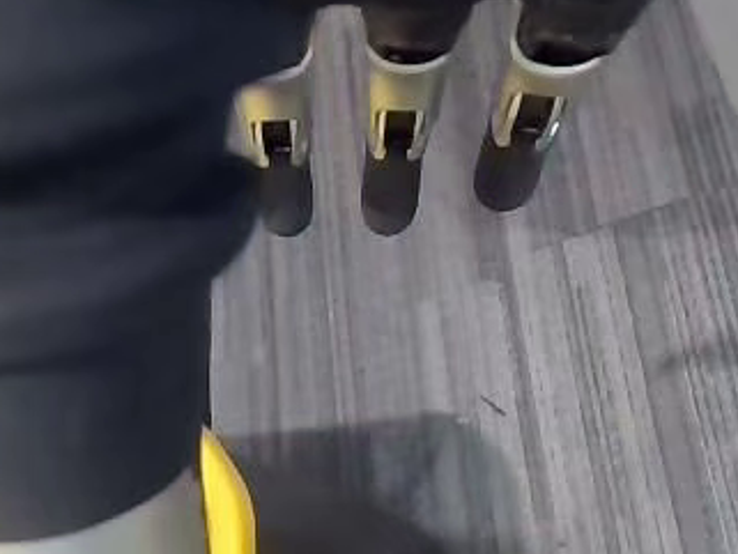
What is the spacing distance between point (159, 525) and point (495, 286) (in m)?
0.696

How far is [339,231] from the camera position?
33.64 inches

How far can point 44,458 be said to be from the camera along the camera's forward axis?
0.160ft

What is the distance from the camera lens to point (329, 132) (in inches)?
36.33

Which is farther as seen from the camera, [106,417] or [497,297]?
[497,297]

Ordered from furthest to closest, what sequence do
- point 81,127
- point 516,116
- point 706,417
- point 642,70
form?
point 642,70
point 706,417
point 516,116
point 81,127

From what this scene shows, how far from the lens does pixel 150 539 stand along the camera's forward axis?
0.056 m

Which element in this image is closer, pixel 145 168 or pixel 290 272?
pixel 145 168

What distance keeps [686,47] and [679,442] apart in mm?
375

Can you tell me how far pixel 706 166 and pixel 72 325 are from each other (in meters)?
0.727

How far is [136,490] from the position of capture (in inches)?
2.10

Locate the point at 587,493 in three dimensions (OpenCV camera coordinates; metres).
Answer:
(0.192, 0.190, 0.620)

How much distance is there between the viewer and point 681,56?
2.435 ft

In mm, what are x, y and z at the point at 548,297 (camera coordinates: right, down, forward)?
(171, 22, 709)

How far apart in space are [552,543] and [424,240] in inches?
13.63

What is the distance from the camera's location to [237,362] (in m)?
0.856

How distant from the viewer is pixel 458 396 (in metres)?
0.706

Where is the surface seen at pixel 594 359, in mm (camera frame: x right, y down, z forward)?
(204, 77, 667)

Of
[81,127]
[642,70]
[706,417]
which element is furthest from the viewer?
[642,70]

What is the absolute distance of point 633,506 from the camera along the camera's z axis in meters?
0.602

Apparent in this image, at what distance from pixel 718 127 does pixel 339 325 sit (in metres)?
0.401

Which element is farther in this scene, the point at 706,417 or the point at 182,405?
the point at 706,417
